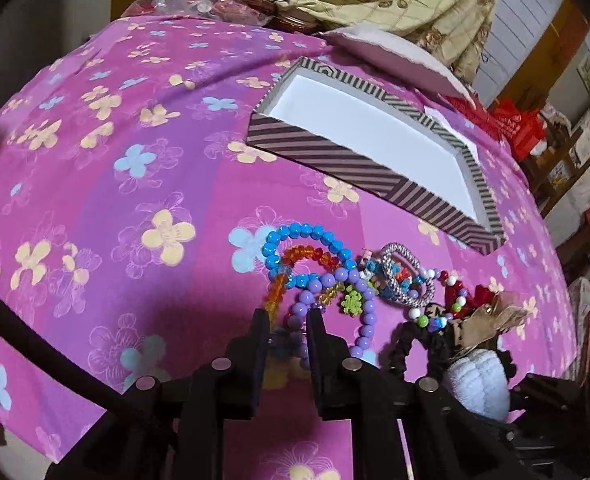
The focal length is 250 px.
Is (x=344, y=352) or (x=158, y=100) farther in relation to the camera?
(x=158, y=100)

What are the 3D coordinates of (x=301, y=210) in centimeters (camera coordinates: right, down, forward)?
(0.6, -2.4, 20.6)

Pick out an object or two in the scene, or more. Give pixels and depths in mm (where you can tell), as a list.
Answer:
- silver ring bracelet [406, 274]
- purple bead bracelet [365, 304]
- striped empty box [371, 141]: 297 mm

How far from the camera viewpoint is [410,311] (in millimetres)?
178

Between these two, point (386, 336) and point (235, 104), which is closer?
point (386, 336)

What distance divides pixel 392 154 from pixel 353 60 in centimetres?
40.7

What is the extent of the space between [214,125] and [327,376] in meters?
0.24

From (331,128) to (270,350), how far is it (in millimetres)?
254

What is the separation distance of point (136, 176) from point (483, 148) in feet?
2.64

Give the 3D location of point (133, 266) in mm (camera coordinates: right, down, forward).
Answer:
(-107, 17, 140)

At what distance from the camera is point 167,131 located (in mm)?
208

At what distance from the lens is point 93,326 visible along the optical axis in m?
0.11

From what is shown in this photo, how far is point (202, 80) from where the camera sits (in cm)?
25.3

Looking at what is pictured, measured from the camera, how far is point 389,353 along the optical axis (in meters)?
0.15

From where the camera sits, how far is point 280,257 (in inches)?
6.85

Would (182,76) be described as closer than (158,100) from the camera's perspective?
No

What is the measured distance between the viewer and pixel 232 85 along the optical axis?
0.923ft

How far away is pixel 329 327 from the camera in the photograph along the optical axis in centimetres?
16.2
